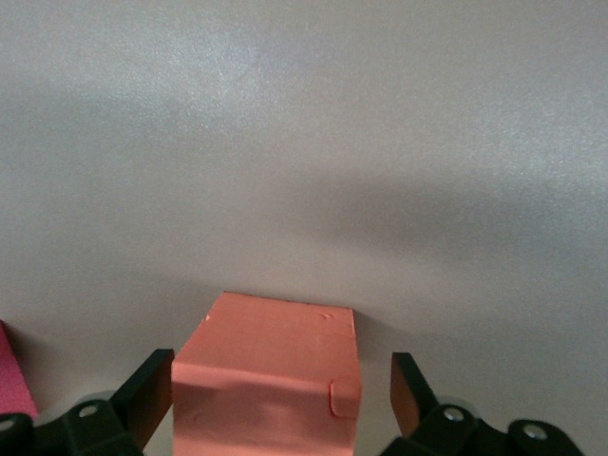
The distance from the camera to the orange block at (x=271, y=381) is 116 mm.
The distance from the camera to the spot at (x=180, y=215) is 168 mm.
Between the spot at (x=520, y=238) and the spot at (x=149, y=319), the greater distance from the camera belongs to the spot at (x=149, y=319).
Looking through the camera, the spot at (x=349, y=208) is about 161 mm away.
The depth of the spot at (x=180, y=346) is 185 mm.
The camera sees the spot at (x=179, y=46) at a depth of 151 mm.
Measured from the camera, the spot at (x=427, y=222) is 160 mm away.
